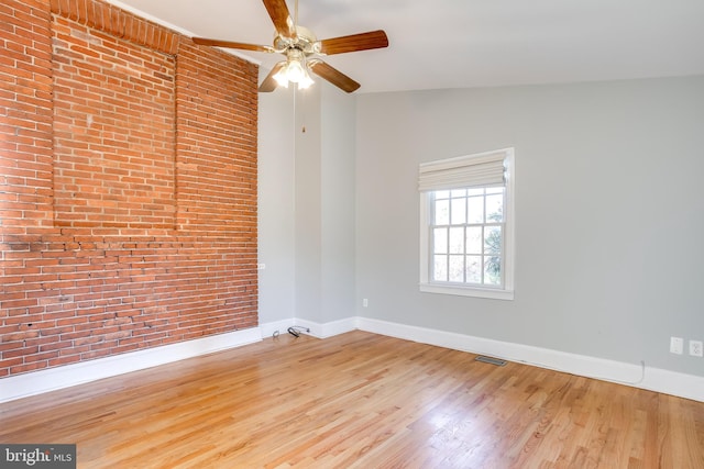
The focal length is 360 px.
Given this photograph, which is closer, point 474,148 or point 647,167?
point 647,167

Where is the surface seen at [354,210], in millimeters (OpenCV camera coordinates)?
(38, -338, 4977)

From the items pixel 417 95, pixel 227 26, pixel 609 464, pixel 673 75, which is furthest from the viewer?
pixel 417 95

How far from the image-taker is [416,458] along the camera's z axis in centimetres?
206

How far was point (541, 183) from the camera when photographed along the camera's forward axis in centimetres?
348

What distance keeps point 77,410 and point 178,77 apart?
10.2 feet

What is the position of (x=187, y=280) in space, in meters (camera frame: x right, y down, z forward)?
(-1.75, 0.49, 3.79)

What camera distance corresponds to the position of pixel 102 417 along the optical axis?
2510mm

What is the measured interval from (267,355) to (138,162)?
236cm

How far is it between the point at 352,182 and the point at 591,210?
110 inches

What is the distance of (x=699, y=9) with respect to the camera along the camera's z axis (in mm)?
2018

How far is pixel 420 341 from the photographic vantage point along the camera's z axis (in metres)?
4.32

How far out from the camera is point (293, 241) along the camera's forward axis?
487cm

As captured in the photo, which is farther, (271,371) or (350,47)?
(271,371)

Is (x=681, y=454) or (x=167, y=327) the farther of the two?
(x=167, y=327)

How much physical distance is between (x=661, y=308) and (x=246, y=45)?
12.5 feet

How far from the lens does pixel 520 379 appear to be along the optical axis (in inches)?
126

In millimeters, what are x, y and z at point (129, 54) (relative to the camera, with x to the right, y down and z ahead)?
(-2112, -1710, 3379)

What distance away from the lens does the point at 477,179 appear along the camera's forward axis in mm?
3816

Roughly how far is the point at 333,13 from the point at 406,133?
195 cm

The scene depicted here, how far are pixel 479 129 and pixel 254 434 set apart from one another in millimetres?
3535

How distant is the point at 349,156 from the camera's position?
4902 millimetres

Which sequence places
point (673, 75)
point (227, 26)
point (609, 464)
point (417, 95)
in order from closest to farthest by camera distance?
point (609, 464) < point (673, 75) < point (227, 26) < point (417, 95)
